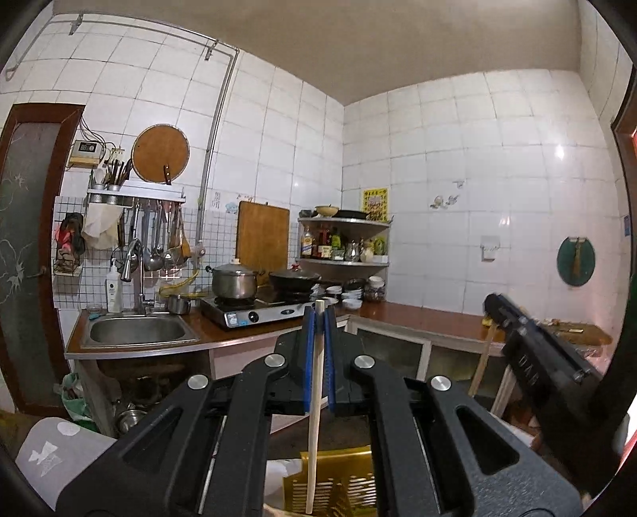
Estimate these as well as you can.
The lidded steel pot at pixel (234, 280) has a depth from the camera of 3.8 feet.
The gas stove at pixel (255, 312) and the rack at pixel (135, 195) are 2.9 feet apart.
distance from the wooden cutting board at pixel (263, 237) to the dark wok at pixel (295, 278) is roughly 1.5 feet
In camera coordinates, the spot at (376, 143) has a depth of 6.9 feet.
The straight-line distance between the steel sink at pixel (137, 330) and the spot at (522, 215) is 7.6 feet.
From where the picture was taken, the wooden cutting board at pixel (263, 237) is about 5.6 feet away.
